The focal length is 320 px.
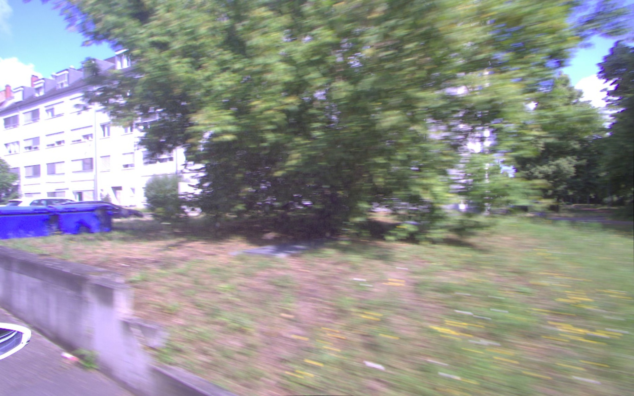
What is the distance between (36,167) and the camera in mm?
38121

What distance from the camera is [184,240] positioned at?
585 centimetres

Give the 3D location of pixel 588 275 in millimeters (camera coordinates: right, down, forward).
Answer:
(3455, 868, 4125)

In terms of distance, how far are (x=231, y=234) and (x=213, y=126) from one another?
2426mm

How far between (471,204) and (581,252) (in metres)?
2.37

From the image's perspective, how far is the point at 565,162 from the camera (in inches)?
1189

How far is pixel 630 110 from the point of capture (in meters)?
14.4

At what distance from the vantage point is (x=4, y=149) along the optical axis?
4164 cm

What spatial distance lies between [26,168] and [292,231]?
47515 millimetres

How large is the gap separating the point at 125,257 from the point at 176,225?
4733 mm

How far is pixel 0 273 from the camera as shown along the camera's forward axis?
436cm

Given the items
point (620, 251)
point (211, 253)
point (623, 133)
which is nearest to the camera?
point (211, 253)

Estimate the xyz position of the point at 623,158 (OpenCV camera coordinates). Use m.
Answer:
(14.92, -2.12, 15.80)

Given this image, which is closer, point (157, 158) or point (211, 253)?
point (211, 253)

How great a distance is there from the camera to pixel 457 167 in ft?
16.9

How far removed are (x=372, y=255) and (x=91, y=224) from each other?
7.45 m

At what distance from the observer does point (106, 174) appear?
31.1m

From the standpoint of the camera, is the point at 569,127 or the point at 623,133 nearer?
the point at 569,127

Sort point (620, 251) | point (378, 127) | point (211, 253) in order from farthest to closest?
point (620, 251) > point (211, 253) > point (378, 127)

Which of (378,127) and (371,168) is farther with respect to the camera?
(371,168)

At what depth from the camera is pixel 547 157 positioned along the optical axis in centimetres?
3275

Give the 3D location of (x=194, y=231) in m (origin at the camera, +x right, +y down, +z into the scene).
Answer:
(-2.79, 0.59, 7.38)

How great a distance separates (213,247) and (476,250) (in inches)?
164
